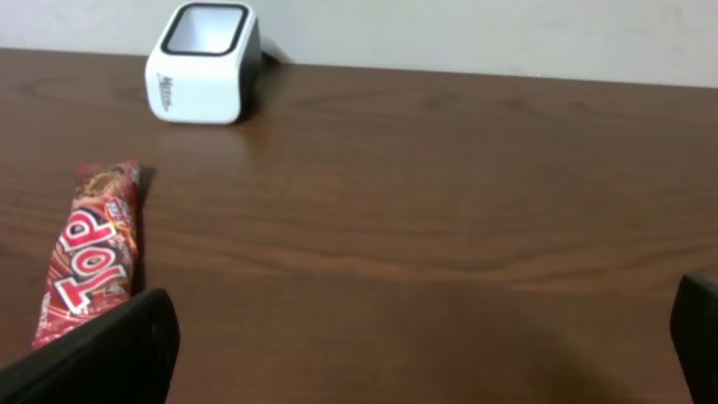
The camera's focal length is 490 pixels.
Q: Would the red snack packet seen at column 96, row 251 need a longer hook than the white barcode scanner to pull it in to the camera?
A: No
Q: To open up the sideways distance to the white barcode scanner, should the arm shift left or right as seen by the wrist camera?
A: Right
Q: To make 'the white barcode scanner is ___ the camera than the red snack packet seen at column 96, row 251' true, which would you put in the blank, farther from or closer to?
A: Farther from
Q: To put the white barcode scanner at the image centre by turning the camera, should the camera turn right or left?
A: Left
Q: If the items were numbered upward starting from the bottom of the picture, which of the white barcode scanner or the red snack packet seen at column 96, row 251 gets the larger number?
A: The white barcode scanner
